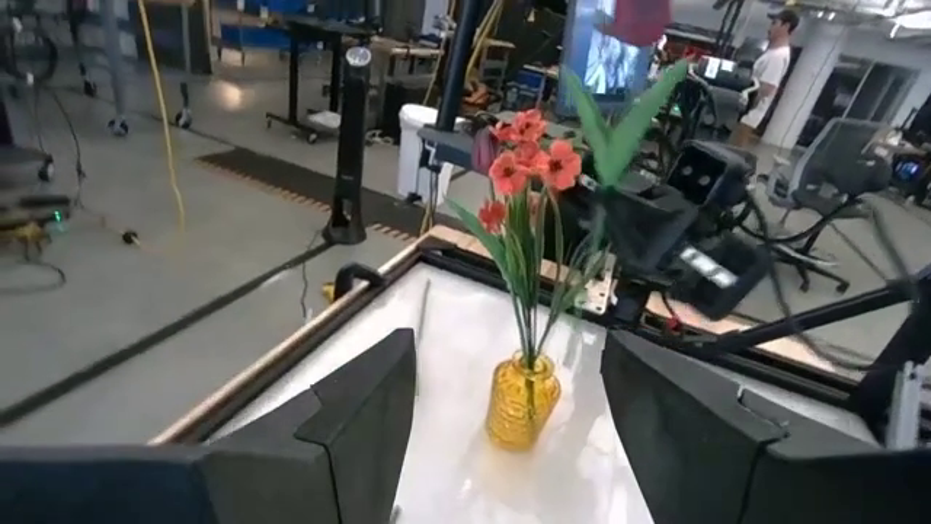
**Question:** Estimate depth: the yellow vase. In centimetres, please. Answer in JSON.
**Answer:** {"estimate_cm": 48.3}

**Question:** Can you tell whether the yellow vase is broader than 3 centimetres? Answer in JSON.
**Answer:** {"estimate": true}

